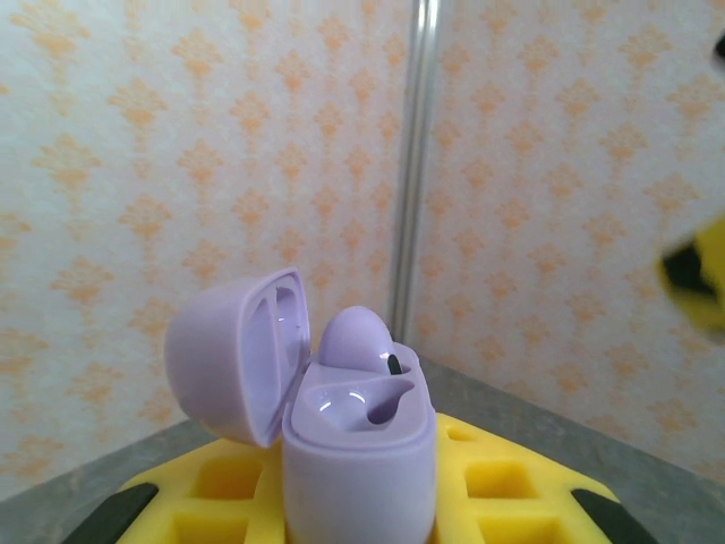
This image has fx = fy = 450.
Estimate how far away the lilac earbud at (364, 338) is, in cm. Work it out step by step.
True size: about 1.2 cm
Edges: (323, 333), (392, 342)
Apparent size = sqrt((392 - 323)^2 + (342 - 333)^2) = 70 px
Depth = focal length * true size / apparent size = 450 * 1.2 / 70 = 7.7 cm
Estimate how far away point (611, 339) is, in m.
0.670
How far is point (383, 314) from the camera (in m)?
0.910
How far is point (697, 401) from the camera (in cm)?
61.0
